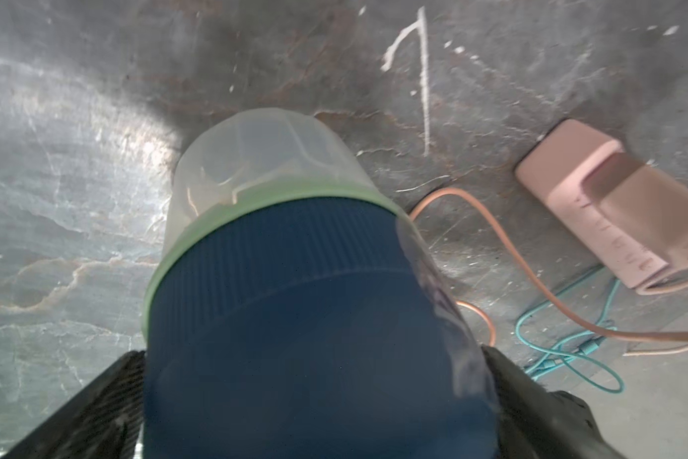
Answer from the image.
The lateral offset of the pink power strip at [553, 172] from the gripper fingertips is 13 cm to the right.
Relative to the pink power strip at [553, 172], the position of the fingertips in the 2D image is lower.
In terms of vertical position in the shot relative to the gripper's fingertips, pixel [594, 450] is further down.
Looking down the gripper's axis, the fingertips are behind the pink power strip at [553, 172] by 10 cm.
